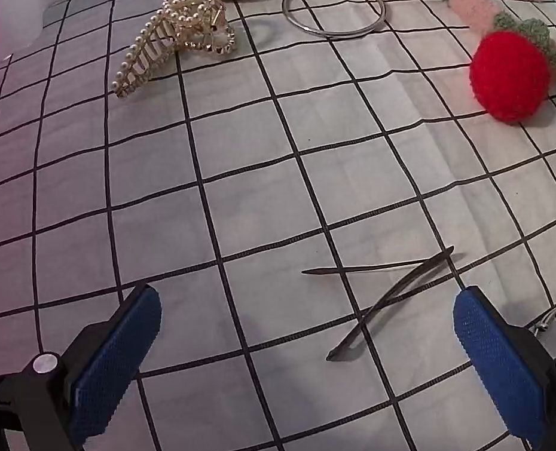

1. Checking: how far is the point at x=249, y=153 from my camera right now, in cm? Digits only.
17.6
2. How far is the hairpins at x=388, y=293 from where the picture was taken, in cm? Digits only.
14.8
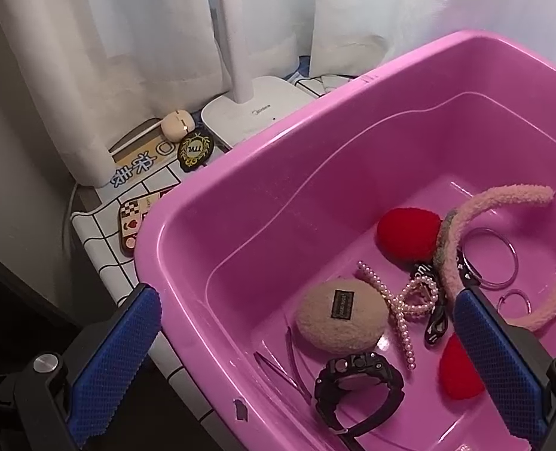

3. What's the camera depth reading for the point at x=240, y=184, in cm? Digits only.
20.5
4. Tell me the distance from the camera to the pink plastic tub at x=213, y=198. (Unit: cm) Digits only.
19.5
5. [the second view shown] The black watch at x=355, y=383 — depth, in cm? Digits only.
26.5
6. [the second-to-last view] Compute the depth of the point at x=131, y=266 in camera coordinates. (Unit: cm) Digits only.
15.5
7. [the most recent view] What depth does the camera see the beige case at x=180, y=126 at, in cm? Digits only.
46.1
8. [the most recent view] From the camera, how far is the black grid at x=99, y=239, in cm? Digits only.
39.3
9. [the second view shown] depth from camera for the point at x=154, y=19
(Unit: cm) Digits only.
36.7
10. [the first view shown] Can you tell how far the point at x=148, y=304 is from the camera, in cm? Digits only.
10.4
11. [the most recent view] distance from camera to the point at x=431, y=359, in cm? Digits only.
29.6
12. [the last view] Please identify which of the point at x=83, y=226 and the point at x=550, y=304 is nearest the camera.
point at x=550, y=304
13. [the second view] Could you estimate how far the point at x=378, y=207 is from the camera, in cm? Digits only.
34.3
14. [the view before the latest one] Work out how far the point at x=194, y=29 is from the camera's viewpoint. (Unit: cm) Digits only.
18.1
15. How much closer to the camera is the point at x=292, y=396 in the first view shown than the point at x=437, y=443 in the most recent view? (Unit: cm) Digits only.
12.2
